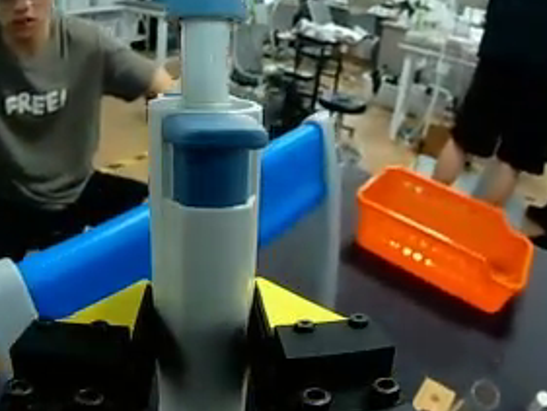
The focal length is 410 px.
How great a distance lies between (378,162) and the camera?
2743 millimetres

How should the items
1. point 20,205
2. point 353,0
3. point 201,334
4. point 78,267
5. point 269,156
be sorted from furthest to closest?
1. point 353,0
2. point 20,205
3. point 269,156
4. point 78,267
5. point 201,334

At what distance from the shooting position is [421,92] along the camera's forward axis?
3.320 m

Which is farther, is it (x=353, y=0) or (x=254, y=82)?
(x=254, y=82)

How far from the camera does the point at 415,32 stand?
2.741 meters

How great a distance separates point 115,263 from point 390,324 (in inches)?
16.66

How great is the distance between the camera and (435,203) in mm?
686

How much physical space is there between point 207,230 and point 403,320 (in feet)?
1.663

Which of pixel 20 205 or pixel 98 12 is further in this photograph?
pixel 98 12

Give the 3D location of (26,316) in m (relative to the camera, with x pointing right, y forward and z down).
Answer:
(-0.100, 0.148, 0.052)

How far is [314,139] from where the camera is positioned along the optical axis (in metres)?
0.334

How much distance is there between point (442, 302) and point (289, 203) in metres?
0.375

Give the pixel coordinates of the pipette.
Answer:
[203,207]

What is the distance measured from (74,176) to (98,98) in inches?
9.12

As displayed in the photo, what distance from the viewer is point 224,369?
0.337 feet

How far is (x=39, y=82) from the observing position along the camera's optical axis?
854 mm

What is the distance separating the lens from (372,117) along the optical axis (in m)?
3.450

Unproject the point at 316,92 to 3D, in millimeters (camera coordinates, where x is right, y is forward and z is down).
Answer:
(291, 2623, -724)
